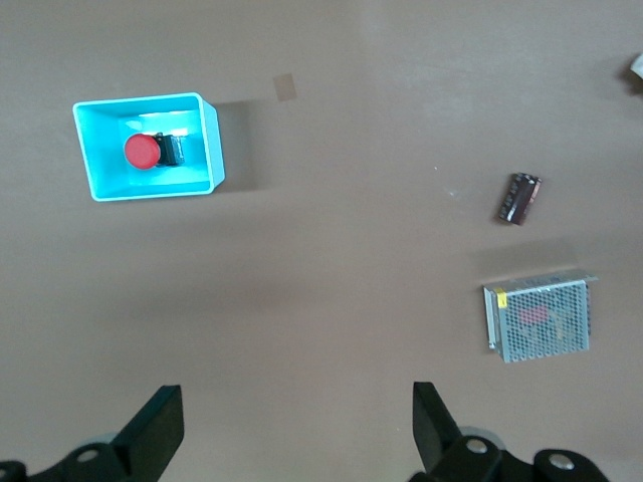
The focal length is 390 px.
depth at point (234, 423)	59 cm
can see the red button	yes
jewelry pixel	not in this picture
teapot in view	no
